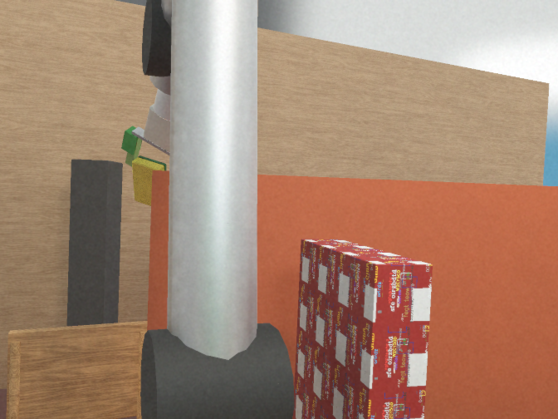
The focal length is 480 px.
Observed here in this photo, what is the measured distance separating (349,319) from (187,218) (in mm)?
182

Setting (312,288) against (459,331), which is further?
(459,331)

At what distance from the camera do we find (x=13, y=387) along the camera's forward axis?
4.591ft

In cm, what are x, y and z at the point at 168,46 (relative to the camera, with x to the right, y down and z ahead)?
(-14.7, -21.4, 63.1)

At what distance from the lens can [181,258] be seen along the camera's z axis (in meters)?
0.415

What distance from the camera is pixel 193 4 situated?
1.397ft

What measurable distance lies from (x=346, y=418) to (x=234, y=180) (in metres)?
0.250

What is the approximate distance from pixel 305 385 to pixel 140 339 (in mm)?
1121

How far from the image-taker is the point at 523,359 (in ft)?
2.505

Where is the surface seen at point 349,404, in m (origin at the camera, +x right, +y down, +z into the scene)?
(0.066, 0.183, 0.457)

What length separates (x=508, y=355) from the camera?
0.764 metres

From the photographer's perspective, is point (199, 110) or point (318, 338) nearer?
point (199, 110)

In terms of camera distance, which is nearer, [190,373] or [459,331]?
[190,373]

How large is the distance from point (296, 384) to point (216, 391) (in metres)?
0.240

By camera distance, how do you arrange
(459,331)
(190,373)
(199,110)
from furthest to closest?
1. (459,331)
2. (199,110)
3. (190,373)

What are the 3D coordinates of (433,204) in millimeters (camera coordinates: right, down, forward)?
(237, -7, 757)

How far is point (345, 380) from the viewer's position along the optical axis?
0.468 m

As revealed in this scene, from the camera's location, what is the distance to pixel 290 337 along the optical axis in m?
0.768

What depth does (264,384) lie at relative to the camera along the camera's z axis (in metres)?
0.406

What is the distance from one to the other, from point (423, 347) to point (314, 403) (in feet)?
0.568

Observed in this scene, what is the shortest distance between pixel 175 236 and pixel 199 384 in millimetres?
125

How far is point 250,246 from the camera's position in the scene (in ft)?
1.411

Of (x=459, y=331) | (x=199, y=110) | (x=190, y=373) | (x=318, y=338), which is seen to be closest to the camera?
(x=190, y=373)
